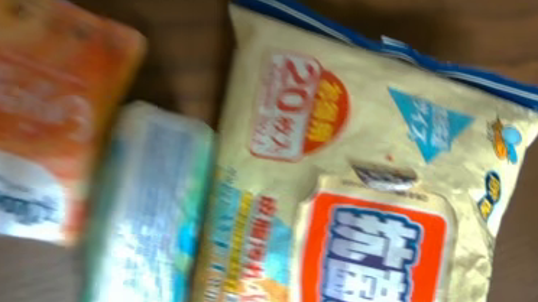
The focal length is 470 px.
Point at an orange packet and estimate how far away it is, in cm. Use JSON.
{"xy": [33, 62], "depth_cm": 13.6}
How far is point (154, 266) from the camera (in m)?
0.155
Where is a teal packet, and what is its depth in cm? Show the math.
Location: (146, 214)
Endpoints: (88, 222), (195, 243)
Apparent size = √((195 - 88)² + (243 - 222)²) = 109 px
Real size ≈ 3.5 cm
Depth = focal length × real size / apparent size = 470 × 3.5 / 109 = 15.1 cm
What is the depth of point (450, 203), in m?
0.148
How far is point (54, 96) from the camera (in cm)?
13.9
